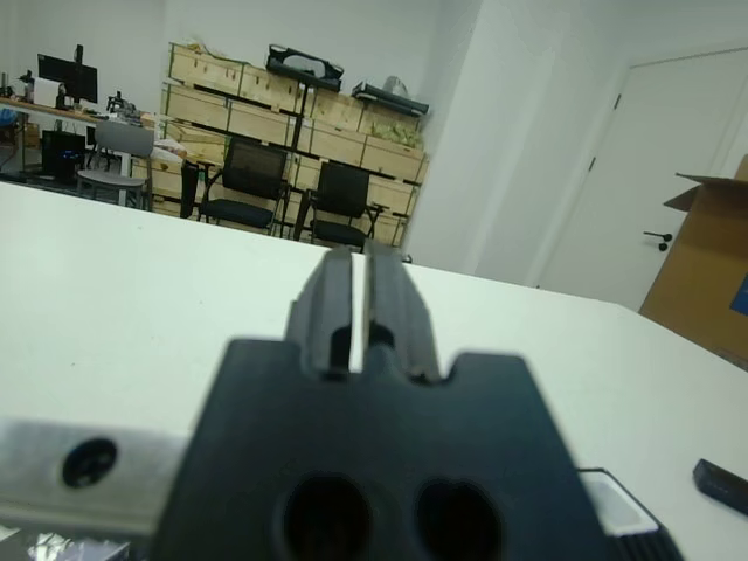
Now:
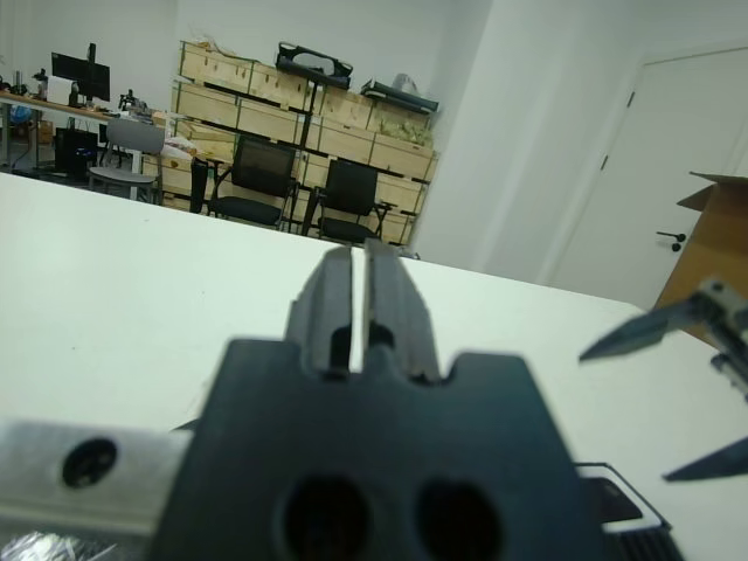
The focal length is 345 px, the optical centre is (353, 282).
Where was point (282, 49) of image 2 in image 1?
[272, 51]
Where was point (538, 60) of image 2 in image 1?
[526, 63]
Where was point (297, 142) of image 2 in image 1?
[288, 144]
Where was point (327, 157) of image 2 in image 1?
[319, 159]
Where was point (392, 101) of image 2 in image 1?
[382, 103]
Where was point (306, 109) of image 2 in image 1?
[297, 111]
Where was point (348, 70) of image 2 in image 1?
[339, 73]
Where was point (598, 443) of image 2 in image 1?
[594, 447]
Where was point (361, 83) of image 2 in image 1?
[352, 85]
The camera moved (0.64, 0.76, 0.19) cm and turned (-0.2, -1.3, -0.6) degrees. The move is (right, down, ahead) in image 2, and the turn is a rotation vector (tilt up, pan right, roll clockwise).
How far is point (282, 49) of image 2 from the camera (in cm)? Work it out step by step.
Same point in image 1: (272, 51)
Lens distortion: small
Without the rotation = (272, 51) rotated by (0.2, 1.3, 0.6) degrees = (282, 50)
Shift in y = 50 − 49 = 1 px, too small to triangulate
Estimated depth ≈ 263.5 cm
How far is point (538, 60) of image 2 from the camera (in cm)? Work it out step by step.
Same point in image 1: (526, 63)
Lens distortion: small
Without the rotation = (526, 63) rotated by (0.2, 1.3, 0.6) degrees = (539, 61)
Shift in x = 539 − 538 = 1 px, too small to triangulate
Estimated depth ≈ 232.0 cm
